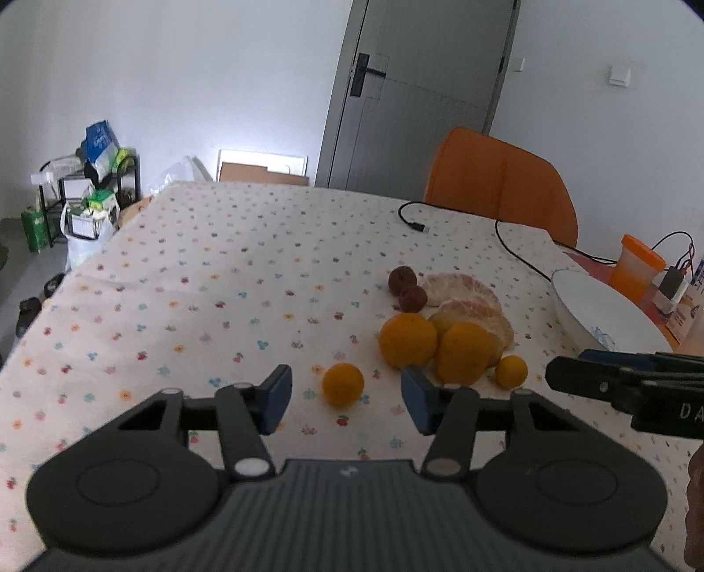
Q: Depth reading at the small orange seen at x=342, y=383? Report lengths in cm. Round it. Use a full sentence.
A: The z-distance from the camera to the small orange seen at x=342, y=383 is 18 centimeters.
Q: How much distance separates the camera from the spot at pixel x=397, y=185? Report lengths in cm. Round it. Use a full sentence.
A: The z-distance from the camera to the spot at pixel x=397, y=185 is 171 centimeters.
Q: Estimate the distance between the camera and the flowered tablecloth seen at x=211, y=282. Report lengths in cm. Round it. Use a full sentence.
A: The camera is separated from the flowered tablecloth seen at x=211, y=282 by 25 centimeters.
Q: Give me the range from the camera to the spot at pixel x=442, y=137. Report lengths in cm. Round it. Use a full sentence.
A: The camera is separated from the spot at pixel x=442, y=137 by 157 centimeters.
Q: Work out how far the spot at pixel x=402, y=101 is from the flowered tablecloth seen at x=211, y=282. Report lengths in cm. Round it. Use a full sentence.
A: A string stretched from the spot at pixel x=402, y=101 to the flowered tablecloth seen at x=211, y=282 would measure 158 centimeters.
